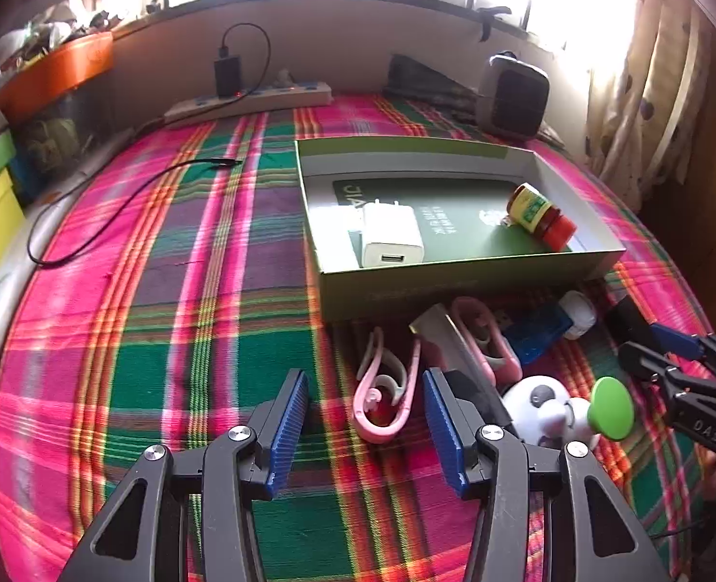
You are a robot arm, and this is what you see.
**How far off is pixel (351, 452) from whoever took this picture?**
approximately 0.109 m

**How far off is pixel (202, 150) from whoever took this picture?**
approximately 0.271 m

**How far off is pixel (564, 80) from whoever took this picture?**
approximately 0.448 m

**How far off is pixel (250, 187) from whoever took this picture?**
approximately 0.219 m

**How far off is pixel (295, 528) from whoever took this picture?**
approximately 0.086 m

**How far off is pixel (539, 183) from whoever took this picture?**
approximately 0.253 m

